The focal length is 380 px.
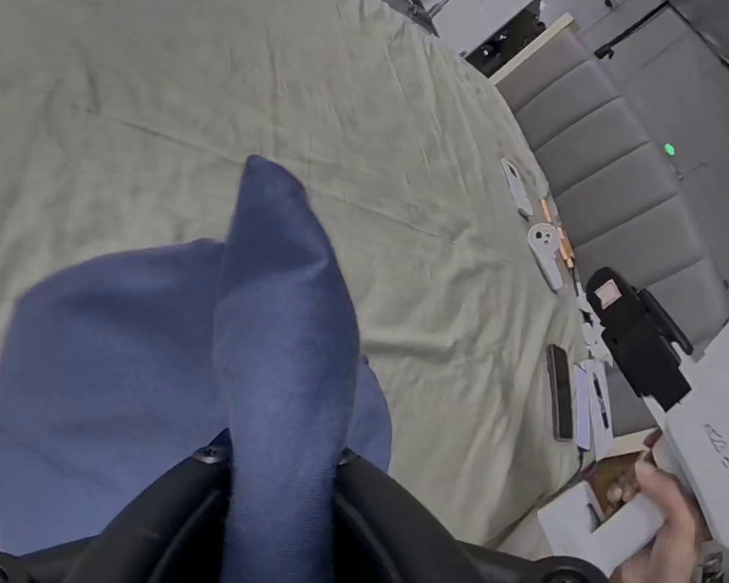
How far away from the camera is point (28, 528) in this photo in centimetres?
11.1

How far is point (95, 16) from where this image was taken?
0.243 metres

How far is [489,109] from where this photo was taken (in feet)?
3.130

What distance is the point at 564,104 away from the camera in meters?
0.951

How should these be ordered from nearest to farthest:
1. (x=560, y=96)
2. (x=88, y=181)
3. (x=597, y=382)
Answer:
1. (x=88, y=181)
2. (x=597, y=382)
3. (x=560, y=96)

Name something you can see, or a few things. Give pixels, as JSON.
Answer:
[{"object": "blue shirt", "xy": [119, 376]}]

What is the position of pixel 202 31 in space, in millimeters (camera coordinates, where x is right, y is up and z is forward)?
(-168, 295, 334)

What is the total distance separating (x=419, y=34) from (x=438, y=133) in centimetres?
48.0

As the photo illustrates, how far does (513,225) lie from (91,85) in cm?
69.3

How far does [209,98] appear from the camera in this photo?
0.305 metres

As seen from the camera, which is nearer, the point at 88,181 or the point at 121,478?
the point at 121,478

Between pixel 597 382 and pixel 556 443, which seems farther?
pixel 597 382

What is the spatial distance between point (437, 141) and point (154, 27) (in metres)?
0.462

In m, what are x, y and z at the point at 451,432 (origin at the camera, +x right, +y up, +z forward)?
(0.093, -0.143, 0.375)

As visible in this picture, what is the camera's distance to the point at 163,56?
11.19 inches

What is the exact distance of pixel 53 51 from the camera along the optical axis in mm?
202

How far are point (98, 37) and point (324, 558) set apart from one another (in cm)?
41.3

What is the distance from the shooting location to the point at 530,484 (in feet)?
1.515
